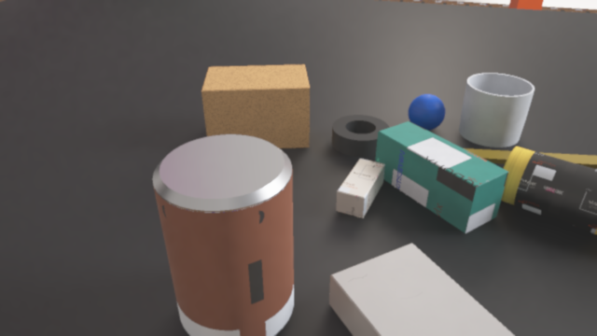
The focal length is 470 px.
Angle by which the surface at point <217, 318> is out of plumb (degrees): 0 degrees
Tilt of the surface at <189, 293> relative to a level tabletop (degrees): 90 degrees
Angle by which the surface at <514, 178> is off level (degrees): 67 degrees
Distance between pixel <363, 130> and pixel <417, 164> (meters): 0.12m
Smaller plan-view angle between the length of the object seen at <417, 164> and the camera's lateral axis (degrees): 56 degrees
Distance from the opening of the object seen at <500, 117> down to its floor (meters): 0.05m
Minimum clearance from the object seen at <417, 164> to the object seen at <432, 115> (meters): 0.06m
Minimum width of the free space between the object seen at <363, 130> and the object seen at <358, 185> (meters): 0.04m
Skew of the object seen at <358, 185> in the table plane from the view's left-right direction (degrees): 65 degrees
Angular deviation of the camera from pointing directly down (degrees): 58 degrees
